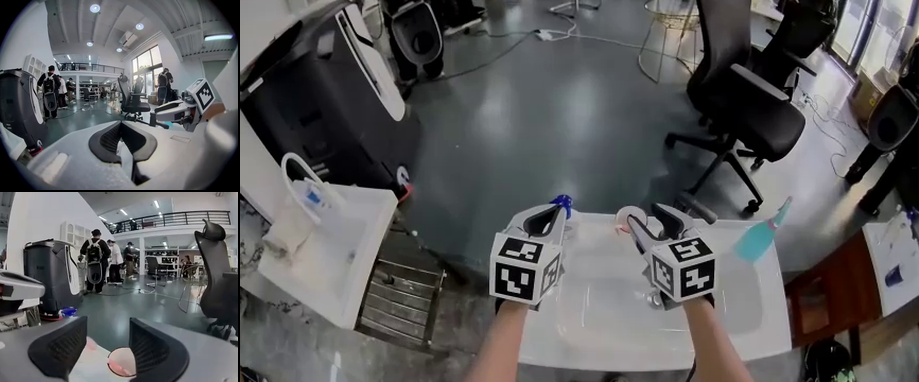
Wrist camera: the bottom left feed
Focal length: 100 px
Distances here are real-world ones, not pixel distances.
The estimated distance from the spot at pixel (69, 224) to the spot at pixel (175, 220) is 5.6 m.
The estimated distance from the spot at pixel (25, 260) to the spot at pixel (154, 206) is 7.5 m.
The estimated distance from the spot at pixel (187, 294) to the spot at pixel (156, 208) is 6.3 m.
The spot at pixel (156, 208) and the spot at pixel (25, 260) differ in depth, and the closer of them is the spot at pixel (25, 260).
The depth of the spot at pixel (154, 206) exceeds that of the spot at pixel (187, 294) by 2.9 m.
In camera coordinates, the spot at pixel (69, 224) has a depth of 2.1 m.
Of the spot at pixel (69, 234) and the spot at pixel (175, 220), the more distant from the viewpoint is the spot at pixel (175, 220).
